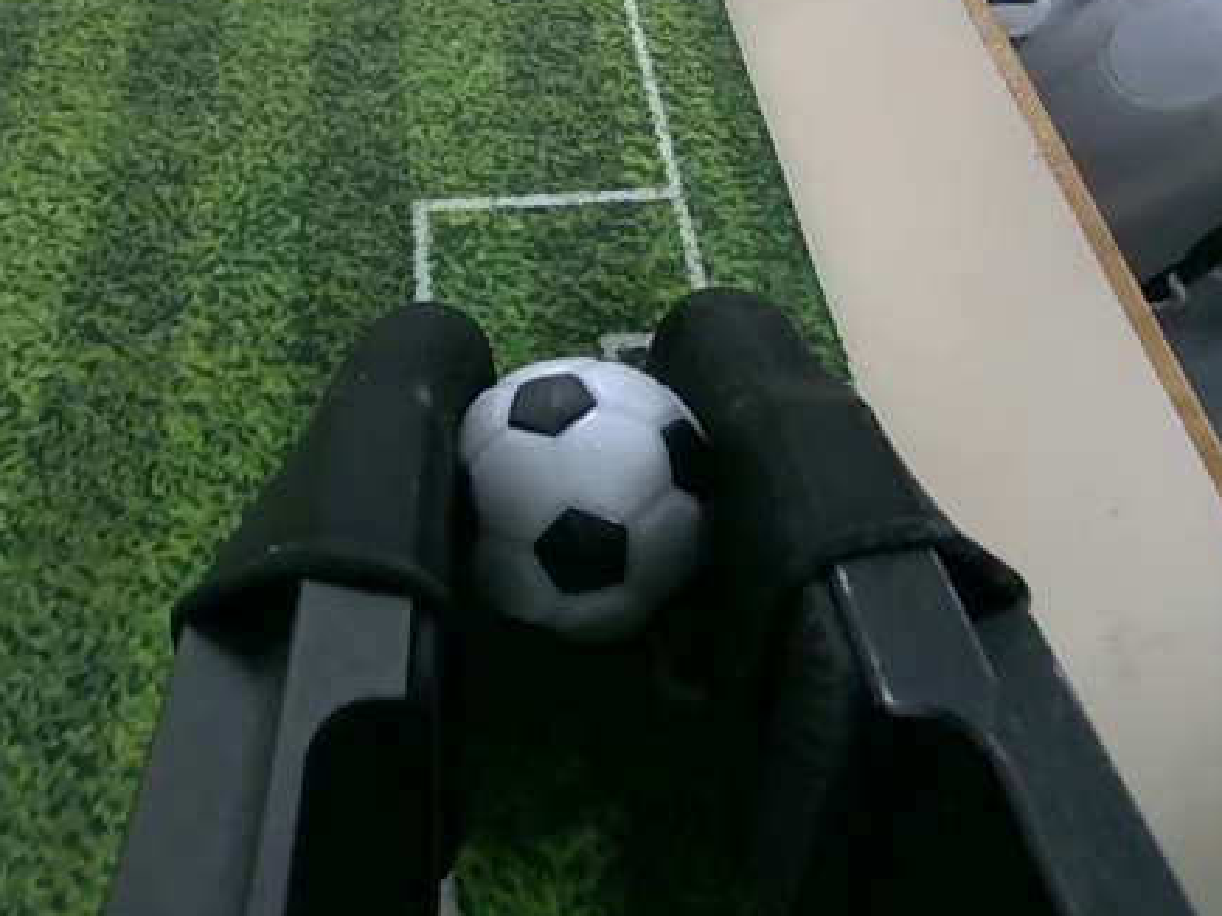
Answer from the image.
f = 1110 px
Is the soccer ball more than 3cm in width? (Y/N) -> N.
